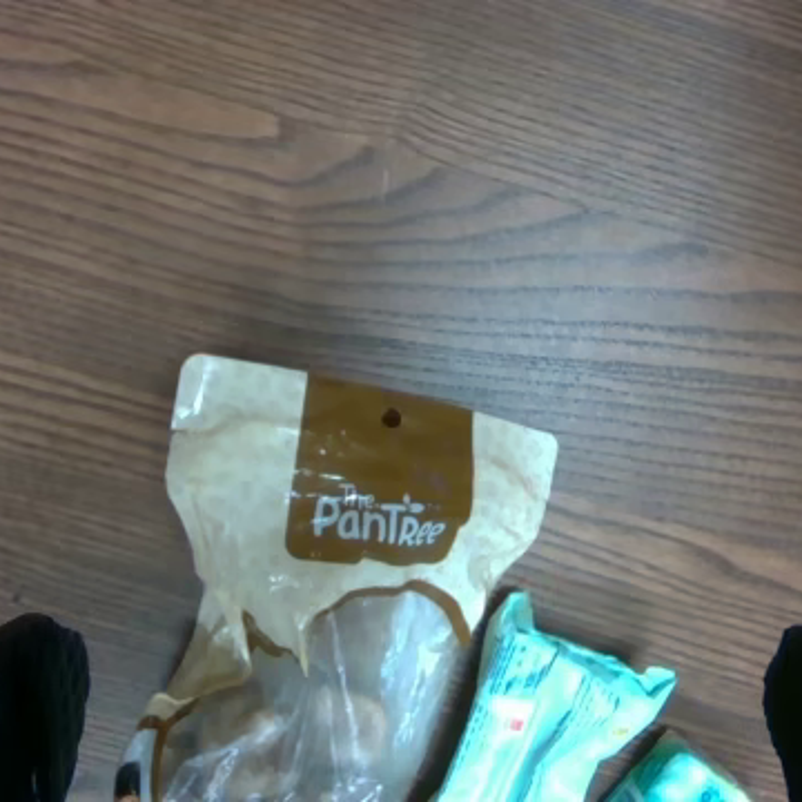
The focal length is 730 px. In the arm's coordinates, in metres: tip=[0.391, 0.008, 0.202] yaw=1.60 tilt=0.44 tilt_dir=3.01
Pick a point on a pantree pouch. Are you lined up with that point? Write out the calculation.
Pantree pouch: pixel (359, 493)
Spot straight below the gripper: (381, 490)
Gap right in the picture ≈ -0.008 m
Gap up in the picture ≈ -0.001 m
Picture right, in the arm's axes = (cos(yaw), sin(yaw)) = (cos(1.60), sin(1.60)) = (-0.029, 1.000)
Picture up, in the arm's axes = (-sin(yaw), cos(yaw)) = (-1.000, -0.029)
Move = gap right × picture right + gap up × picture up = -0.008 × (-0.029, 1.000) + (-0.001) × (-1.000, -0.029) = (0.001, -0.008) m
New position = tip + move = (0.391, 0.008) + (0.001, -0.008) = (0.392, 0.000) m
Length of the move = √(0.001² + (-0.008)²) = 0.008 m
Lined up (within 0.02 m)? 0.008 < 0.02, so yes
